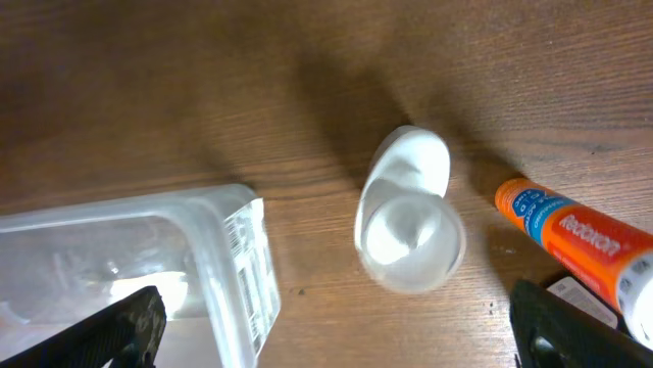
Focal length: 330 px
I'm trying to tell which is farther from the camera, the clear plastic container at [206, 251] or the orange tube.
the clear plastic container
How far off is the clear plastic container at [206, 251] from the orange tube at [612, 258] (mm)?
161 mm
